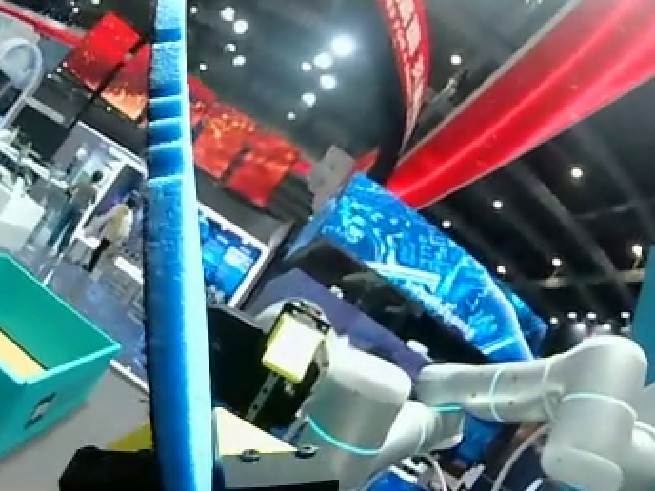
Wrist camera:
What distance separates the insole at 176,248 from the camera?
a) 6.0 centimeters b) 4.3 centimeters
a) 6.0 centimeters
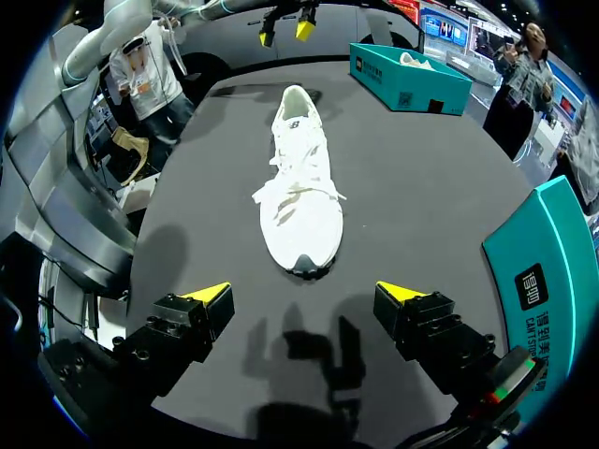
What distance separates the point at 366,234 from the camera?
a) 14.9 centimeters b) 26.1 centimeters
b) 26.1 centimeters
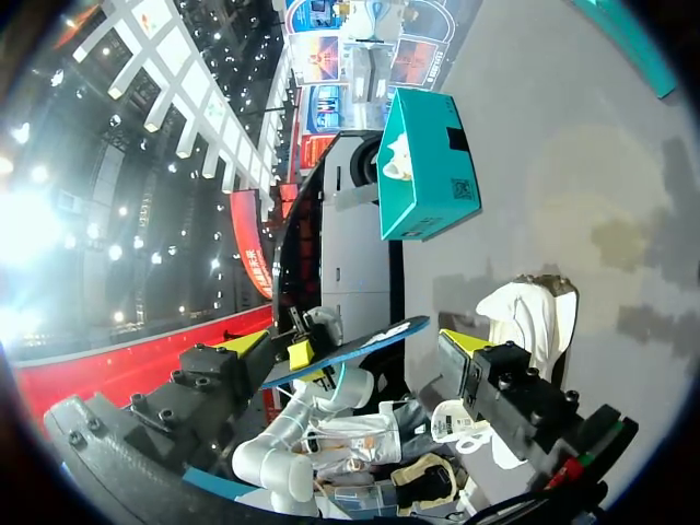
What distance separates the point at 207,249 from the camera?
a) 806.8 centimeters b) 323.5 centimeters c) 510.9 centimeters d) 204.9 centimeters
c) 510.9 centimeters
